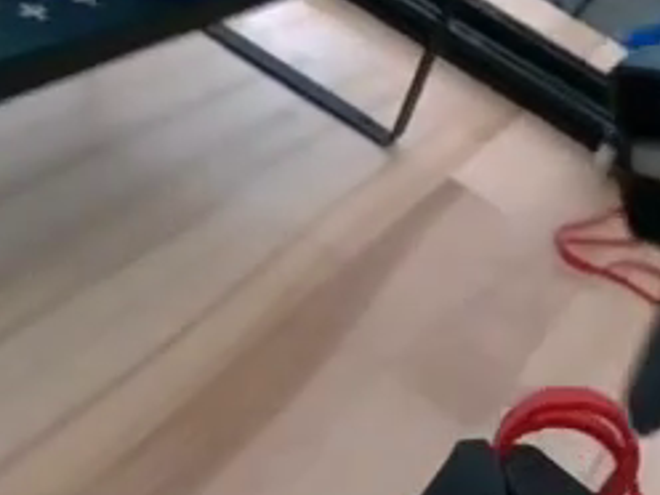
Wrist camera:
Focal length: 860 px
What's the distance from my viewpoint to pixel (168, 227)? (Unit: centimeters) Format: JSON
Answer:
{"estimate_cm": 38.0}
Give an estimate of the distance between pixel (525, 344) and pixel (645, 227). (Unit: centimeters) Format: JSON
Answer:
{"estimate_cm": 15.2}
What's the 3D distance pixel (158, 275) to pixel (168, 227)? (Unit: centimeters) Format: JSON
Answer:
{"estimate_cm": 3.1}
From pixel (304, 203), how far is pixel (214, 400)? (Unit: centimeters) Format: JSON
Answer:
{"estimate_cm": 13.3}
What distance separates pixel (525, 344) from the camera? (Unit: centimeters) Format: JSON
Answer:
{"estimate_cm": 38.8}
